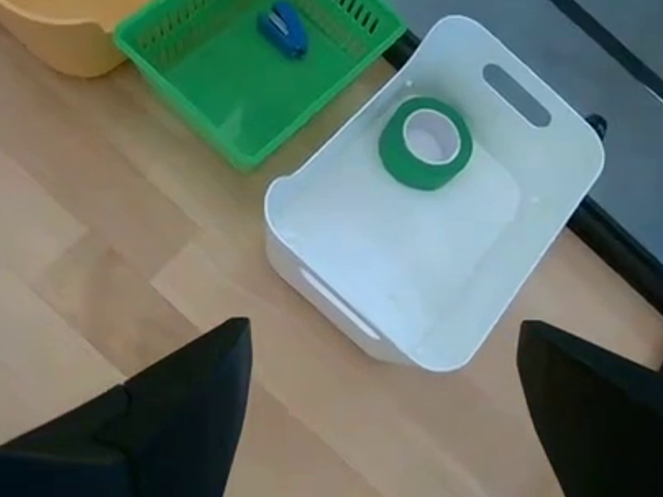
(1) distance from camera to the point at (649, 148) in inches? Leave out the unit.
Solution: 62
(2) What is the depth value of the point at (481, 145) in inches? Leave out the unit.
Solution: 16
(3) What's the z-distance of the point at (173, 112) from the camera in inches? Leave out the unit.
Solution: 14
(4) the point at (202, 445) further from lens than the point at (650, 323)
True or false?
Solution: false
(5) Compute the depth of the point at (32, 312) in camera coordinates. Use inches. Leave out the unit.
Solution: 12
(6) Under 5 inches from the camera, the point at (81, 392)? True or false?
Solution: false
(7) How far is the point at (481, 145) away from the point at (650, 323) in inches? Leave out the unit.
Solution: 7
